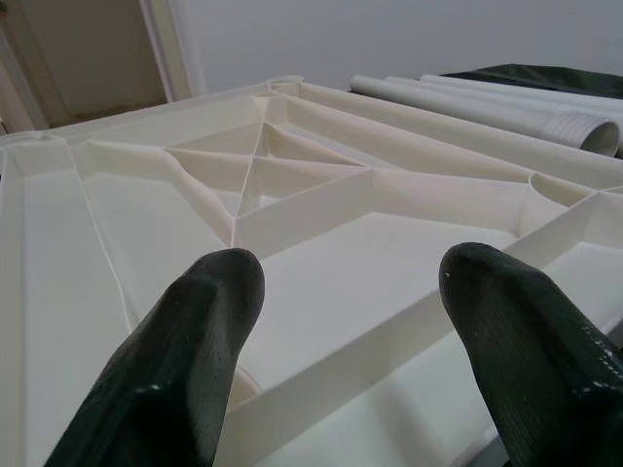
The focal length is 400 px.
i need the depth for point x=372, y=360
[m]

Depth: 0.138 meters.

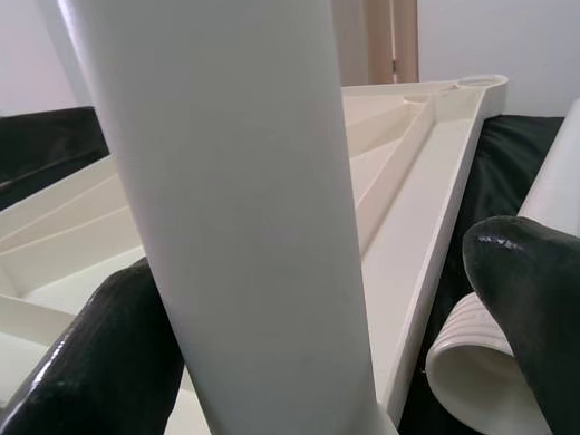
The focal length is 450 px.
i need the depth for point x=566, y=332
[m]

Depth: 0.066 meters.

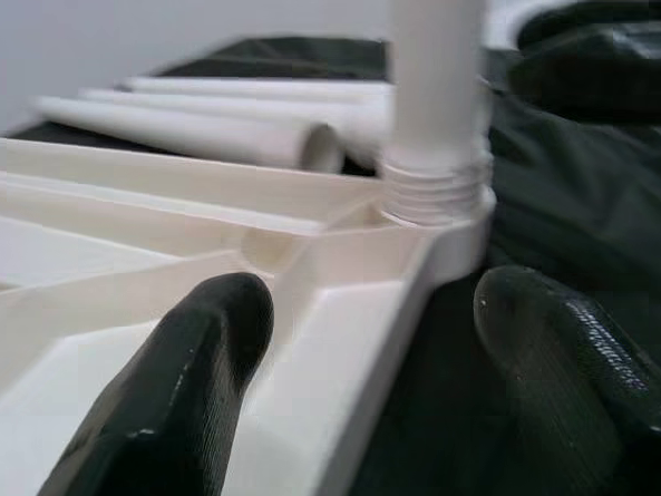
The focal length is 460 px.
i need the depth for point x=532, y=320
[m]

Depth: 0.078 meters.

